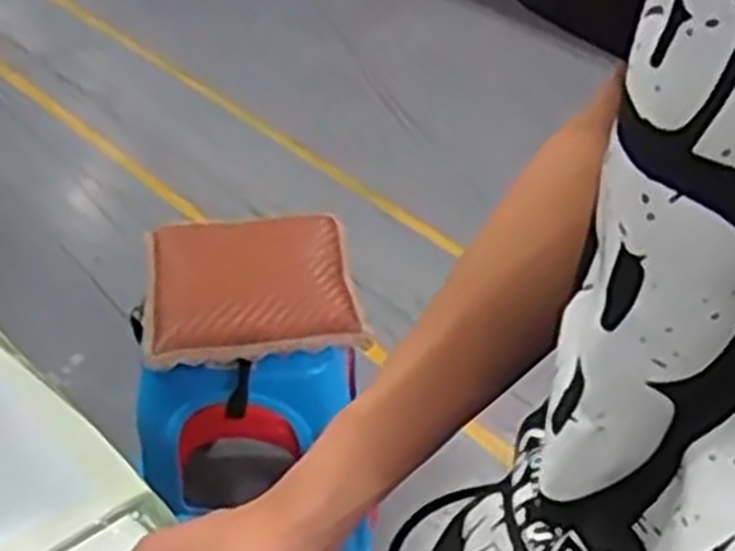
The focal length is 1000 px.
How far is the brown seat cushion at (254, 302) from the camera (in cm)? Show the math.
Endpoints: (142, 313), (355, 293)
Real size ~ 30.0 cm
Size in pixels = sqrt((355 - 142)**2 + (313 - 293)**2) = 214 px
Depth = focal length * real size / size in pixels = 1000 * 30.0 / 214 = 140.2 cm
